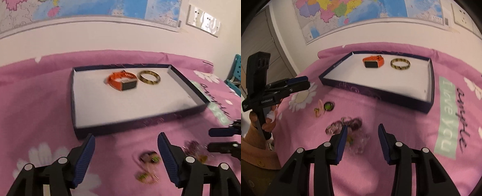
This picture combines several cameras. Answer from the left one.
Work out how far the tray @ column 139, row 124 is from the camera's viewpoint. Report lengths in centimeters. 19.7 centimeters
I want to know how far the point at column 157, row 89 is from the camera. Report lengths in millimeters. 305 millimeters
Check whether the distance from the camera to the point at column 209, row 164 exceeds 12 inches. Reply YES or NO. NO
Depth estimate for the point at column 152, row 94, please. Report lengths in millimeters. 287 millimeters
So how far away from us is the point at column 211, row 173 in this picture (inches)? 2.2 inches
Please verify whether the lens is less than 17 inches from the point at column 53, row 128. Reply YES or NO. YES
